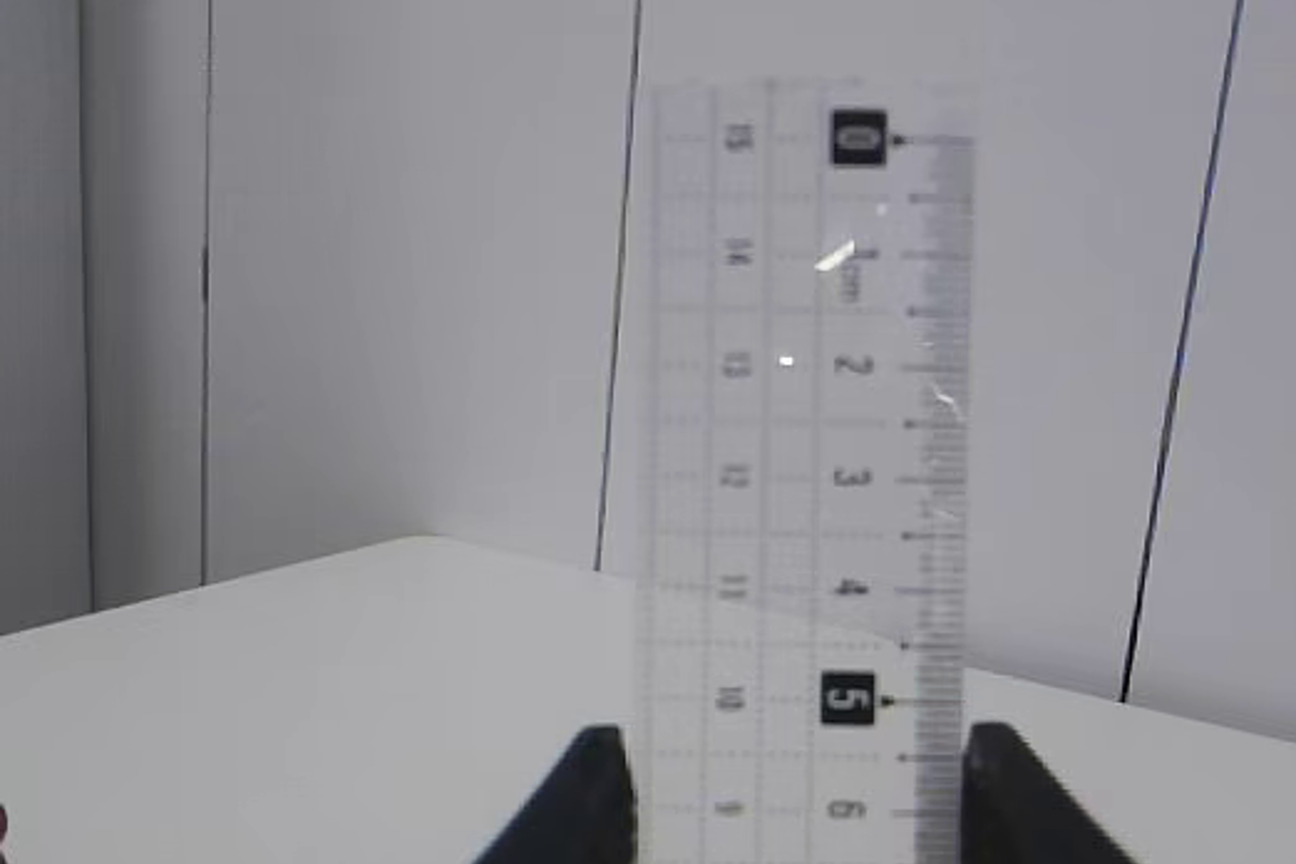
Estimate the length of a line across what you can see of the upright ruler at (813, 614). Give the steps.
Real size ~ 3.1 cm
Edges: (636, 610), (963, 618)
Apparent size = sqrt((963 - 636)**2 + (618 - 610)**2) = 327 px
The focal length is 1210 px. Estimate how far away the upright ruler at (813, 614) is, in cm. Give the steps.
Depth = focal length * real size / apparent size = 1210 * 3.1 / 327 = 11.5 cm
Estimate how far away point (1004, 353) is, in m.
0.78
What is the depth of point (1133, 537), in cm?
77.0
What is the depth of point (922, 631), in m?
0.11
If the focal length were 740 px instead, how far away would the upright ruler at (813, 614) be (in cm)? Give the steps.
Depth = focal length * real size / apparent size = 740 * 3.1 / 327 = 7.0 cm
